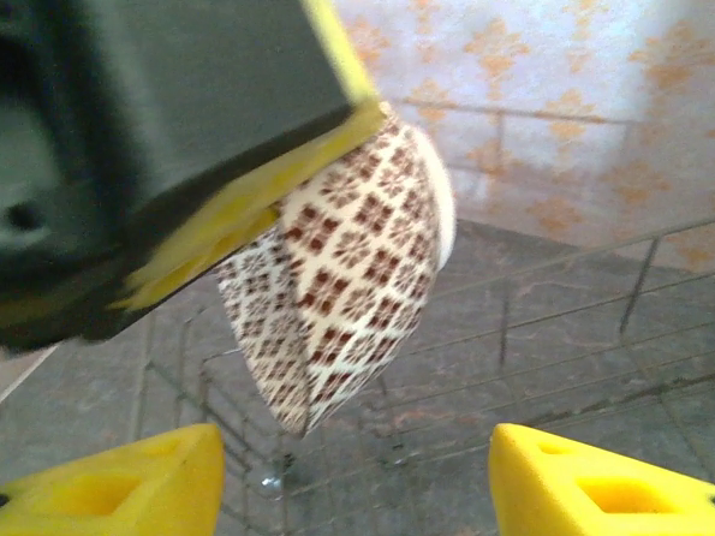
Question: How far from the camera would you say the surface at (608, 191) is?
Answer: Approximately 479 millimeters.

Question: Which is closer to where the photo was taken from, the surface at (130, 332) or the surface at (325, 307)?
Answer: The surface at (325, 307) is closer to the camera.

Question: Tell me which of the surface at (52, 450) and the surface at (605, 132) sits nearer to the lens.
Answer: It looks like the surface at (605, 132) is nearer.

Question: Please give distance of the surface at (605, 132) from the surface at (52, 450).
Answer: About 655 millimeters, straight-line.

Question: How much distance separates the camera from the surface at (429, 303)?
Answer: I'd say 532 millimeters.

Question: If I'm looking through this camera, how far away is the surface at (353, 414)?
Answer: 463 millimeters.

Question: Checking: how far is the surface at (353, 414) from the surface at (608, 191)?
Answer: The distance is about 343 millimeters.

